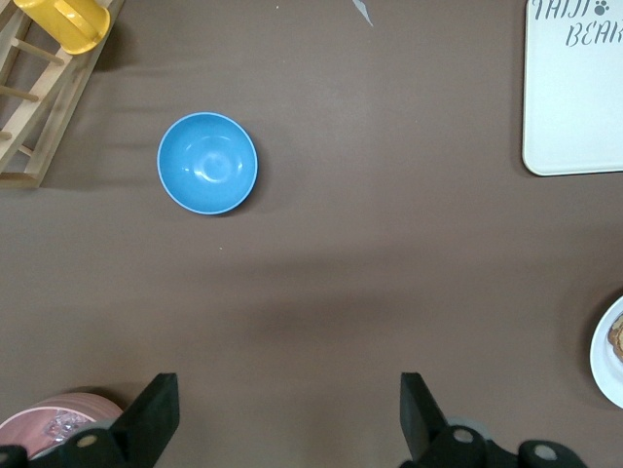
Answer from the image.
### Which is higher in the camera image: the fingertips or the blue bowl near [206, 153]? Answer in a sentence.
In the camera image, the blue bowl near [206, 153] appears higher than the fingertips.

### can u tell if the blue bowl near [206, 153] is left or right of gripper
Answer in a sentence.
To center on the blue bowl near [206, 153], the arm must translate left.

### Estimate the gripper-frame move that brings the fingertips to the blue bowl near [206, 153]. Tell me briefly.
You'd move 14.5 centimeters left, 15.0 centimeters up and 38.8 centimeters forward.

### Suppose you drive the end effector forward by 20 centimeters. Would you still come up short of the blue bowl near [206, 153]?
yep

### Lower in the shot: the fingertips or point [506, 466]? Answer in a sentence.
Point [506, 466] is lower in the shot.

